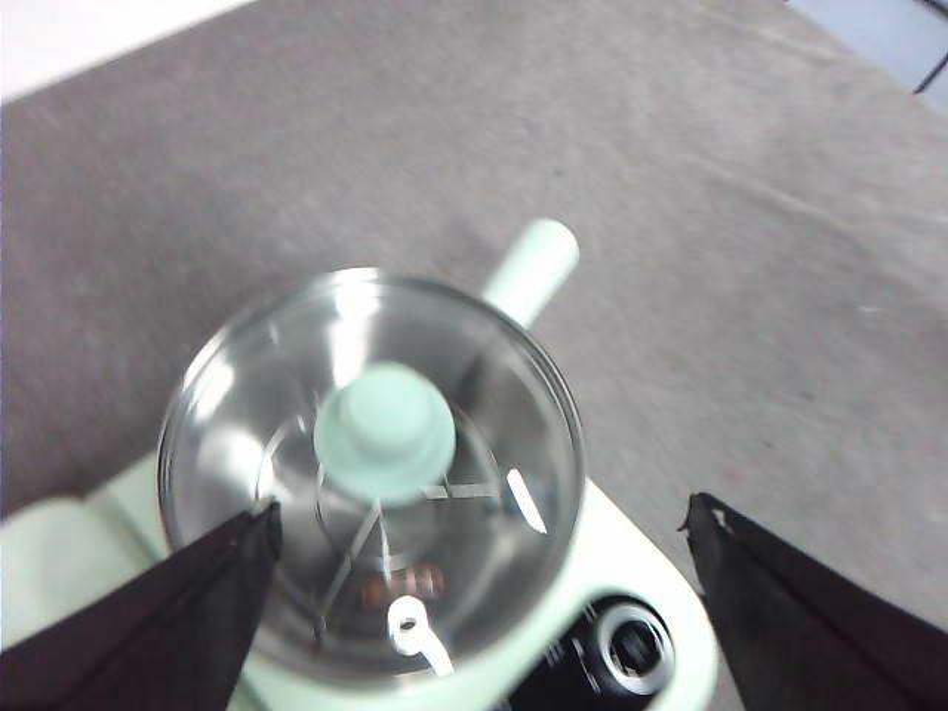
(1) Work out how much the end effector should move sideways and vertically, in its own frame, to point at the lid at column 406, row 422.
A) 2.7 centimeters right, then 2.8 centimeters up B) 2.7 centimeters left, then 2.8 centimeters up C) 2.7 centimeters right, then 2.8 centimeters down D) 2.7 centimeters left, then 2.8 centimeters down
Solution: D
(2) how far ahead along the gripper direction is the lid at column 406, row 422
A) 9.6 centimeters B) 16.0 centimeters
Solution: A
